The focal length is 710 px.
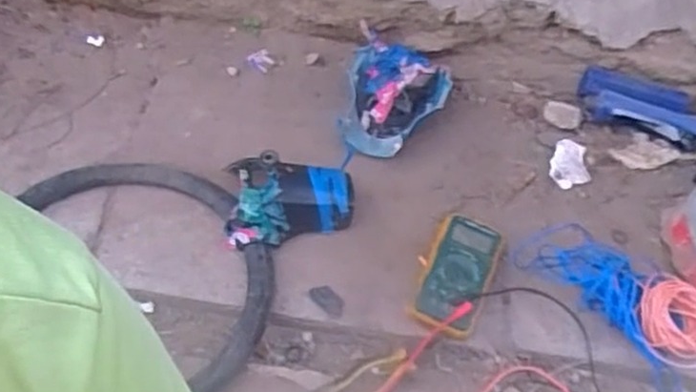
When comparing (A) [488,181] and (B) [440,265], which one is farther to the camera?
(A) [488,181]

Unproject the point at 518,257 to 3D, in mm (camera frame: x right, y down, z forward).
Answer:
(260, 94, 1121)

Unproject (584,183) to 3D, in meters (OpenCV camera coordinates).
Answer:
(0.413, -0.022, 1.284)

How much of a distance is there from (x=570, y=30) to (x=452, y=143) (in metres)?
0.323

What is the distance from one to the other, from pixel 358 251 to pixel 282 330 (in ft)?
0.576

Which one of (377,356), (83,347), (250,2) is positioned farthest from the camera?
(250,2)

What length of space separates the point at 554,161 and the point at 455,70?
29.1 cm

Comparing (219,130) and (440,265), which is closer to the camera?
(440,265)

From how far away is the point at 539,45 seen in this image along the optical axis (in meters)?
1.418

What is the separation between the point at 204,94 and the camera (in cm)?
132.5

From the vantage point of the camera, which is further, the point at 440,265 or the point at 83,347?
the point at 440,265

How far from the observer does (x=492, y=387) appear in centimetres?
103.1

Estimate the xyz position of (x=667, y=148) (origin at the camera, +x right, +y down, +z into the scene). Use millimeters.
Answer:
(577, -87, 1338)

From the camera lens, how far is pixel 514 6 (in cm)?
135.1

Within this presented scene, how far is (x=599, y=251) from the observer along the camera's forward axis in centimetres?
113.5

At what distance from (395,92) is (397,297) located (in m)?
0.373

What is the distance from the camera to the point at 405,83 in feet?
4.134

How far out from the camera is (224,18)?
4.647ft

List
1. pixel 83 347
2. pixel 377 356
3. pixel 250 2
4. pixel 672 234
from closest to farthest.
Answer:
pixel 83 347
pixel 377 356
pixel 672 234
pixel 250 2

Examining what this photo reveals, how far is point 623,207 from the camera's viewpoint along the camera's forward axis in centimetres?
126.3

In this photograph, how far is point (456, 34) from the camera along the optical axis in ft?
4.551

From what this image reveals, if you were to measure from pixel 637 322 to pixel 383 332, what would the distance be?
366mm

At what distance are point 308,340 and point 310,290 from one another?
75mm
